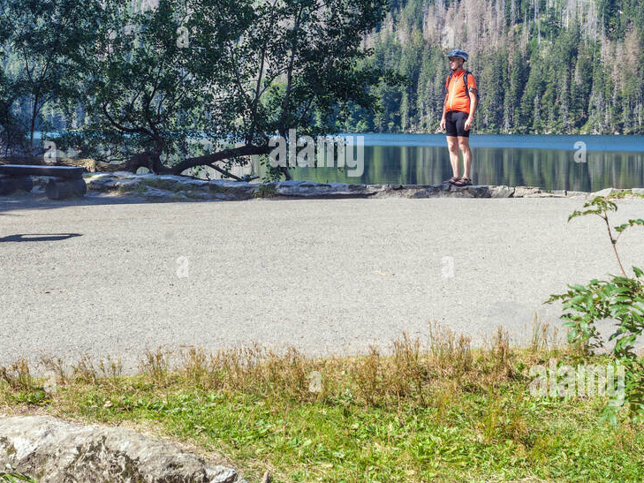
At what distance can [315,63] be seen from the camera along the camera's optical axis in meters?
27.1

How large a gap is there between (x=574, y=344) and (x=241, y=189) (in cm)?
1444

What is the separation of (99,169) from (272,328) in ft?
72.1

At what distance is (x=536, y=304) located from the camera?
7.87 metres

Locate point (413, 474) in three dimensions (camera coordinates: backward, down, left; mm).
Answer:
(-4256, 1217, -480)

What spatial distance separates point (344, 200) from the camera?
61.6ft

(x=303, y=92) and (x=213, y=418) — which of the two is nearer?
(x=213, y=418)

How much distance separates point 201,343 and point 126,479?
2396 millimetres

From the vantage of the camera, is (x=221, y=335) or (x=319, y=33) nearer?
(x=221, y=335)

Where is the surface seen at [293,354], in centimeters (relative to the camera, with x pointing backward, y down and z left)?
(-559, 78, 20)

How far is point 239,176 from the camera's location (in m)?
32.4

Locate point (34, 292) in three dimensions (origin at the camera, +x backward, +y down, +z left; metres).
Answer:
(-8.19, 0.52, 2.94)

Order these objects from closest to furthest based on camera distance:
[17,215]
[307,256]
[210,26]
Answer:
[307,256]
[17,215]
[210,26]

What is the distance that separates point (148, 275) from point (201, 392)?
4.22m

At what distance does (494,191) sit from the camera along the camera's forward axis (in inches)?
783

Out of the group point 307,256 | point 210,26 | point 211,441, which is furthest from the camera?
point 210,26

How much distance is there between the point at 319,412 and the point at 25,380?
189cm

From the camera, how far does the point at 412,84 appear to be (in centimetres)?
2737

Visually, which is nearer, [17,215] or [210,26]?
[17,215]

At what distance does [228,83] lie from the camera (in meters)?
27.5

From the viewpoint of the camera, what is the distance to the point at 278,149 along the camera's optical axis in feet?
91.0

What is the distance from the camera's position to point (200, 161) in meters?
28.7

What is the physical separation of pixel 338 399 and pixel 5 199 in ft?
48.4
